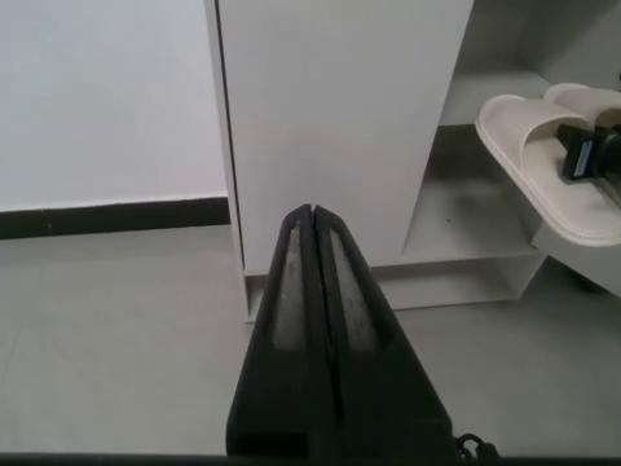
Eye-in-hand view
Q: Farther one, the spot at (210, 152) or the spot at (201, 396)? Answer in a sentence.
A: The spot at (210, 152) is the farther one.
Q: Camera-to-spot at (104, 348) range? Answer in a sentence.
A: I'd say 0.653 metres.
Q: Work out how far the spot at (206, 399) is from the camera's viewpoint. Tell me briefly.
A: 0.617 metres.
Q: which is deeper the spot at (61, 21) or the spot at (136, 291)
Answer in a sentence.
A: The spot at (136, 291) is more distant.
Q: Tell me how far it is between the spot at (136, 291) and the spot at (104, 348). Tell me briefly.
A: 0.112 metres
Q: How far apart are the spot at (206, 399) and the spot at (352, 25) in real space, point to point? Tell me briefly.
A: 0.532 metres or so.
